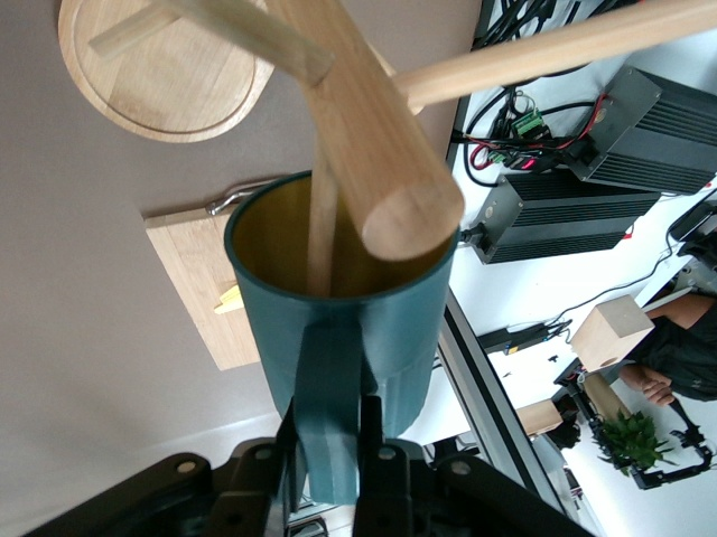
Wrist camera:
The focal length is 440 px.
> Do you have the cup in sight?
Yes
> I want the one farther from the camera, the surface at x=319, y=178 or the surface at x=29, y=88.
The farther one is the surface at x=29, y=88.
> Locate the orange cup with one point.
I can't spot any orange cup.
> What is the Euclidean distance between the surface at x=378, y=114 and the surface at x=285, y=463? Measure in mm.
That's roughly 93 mm.
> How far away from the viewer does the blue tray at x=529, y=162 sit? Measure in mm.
I can't see the blue tray here.
